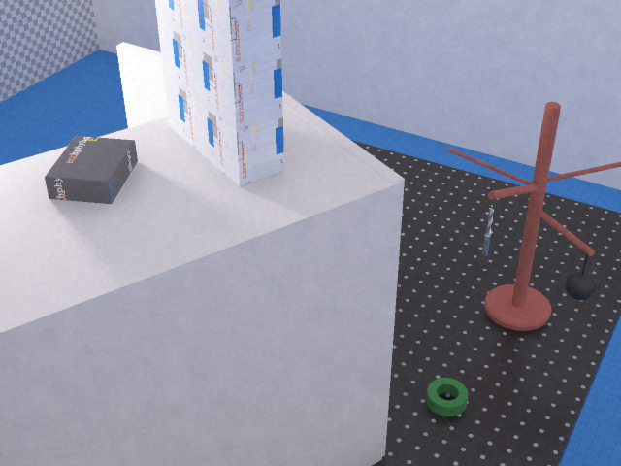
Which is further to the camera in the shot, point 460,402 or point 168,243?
point 460,402

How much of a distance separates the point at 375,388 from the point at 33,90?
322.0 centimetres

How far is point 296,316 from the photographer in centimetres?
94.6

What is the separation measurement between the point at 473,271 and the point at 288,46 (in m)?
2.350

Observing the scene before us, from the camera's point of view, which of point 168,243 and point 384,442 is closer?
point 168,243

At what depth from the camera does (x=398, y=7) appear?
332.7cm

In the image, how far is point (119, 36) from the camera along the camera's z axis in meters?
4.162

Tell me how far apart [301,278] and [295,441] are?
0.810ft

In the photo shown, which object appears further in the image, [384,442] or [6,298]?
[384,442]

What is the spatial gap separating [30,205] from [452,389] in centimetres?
67.6

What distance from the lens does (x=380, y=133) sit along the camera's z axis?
3596 millimetres

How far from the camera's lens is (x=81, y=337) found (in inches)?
31.28

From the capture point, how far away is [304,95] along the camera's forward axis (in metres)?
3.778

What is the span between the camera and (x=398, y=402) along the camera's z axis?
4.192 ft

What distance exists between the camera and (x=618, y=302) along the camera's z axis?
4.781ft

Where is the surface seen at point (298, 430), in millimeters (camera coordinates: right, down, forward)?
(-15, 236, 1052)

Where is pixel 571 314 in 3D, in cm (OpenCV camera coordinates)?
(42.5, 13.2, 143.4)

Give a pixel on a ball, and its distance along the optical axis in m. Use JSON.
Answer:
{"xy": [580, 285], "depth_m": 1.230}
